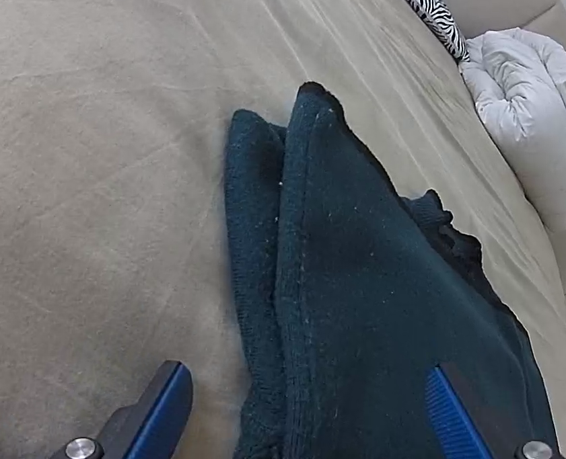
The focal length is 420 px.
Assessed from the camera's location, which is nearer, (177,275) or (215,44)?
(177,275)

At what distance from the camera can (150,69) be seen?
0.15m

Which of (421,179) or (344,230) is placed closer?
(344,230)

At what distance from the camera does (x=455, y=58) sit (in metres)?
1.37

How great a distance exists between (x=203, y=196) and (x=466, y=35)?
179.1cm

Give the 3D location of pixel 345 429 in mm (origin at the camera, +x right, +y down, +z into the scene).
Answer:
(23, 74, 138)

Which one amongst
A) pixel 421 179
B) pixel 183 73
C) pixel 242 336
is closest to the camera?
pixel 242 336

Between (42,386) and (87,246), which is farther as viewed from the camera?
(87,246)

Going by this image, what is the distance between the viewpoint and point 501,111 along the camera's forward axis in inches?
43.36

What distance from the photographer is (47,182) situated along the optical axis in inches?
4.01

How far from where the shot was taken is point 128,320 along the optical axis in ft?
0.34

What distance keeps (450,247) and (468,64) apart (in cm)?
131.3

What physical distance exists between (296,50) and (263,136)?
0.437ft

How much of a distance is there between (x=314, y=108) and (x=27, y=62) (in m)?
0.14

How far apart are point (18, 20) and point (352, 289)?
0.18 meters

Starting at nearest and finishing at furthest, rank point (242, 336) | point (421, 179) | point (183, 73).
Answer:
point (242, 336) → point (183, 73) → point (421, 179)

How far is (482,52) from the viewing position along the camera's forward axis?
1267 mm

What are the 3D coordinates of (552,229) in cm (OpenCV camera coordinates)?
(105.1, -1.5, 136.2)

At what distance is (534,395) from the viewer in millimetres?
400

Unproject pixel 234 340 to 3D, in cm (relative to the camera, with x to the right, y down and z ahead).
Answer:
(-1.6, 3.6, 13.1)

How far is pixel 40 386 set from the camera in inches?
3.10

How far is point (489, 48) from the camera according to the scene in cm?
122.4

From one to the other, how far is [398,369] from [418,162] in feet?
0.85
